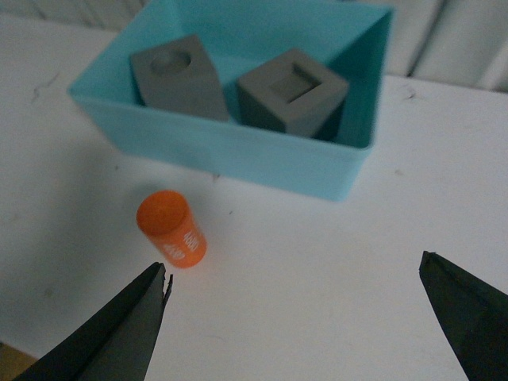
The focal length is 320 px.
camera range to the orange cylinder (inches):
10.5
the orange cylinder width estimate (inches):
1.6
